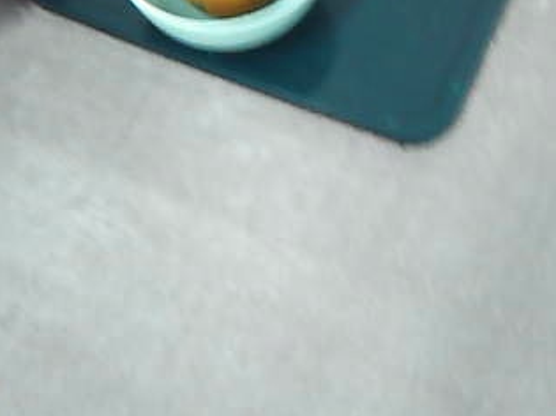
Estimate the camera's range to the spot at 87,99. Report lengths in centimeters. Answer in JSON. -> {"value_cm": 44.4}
distance from camera to the spot at 295,369? Report lengths in centimeters. Answer in JSON. -> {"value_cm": 39.2}
What's the camera depth reading for the spot at 523,378? Report lengths in centimeters. Answer in JSON. -> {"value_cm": 38.5}
what depth is the spot at 336,233 at
Report lengths in centimeters. Answer in JSON. -> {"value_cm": 41.3}
In the actual world, the spot at 336,233 is how far from the spot at 523,378? Report lengths in centimeters. Answer in JSON. -> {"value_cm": 11.5}
is the spot at 210,134 further away than 60 cm from cam
Answer in JSON. -> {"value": false}
Depth to the spot at 392,129, please. Report lengths in centimeters. Answer in JSON. -> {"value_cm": 42.6}
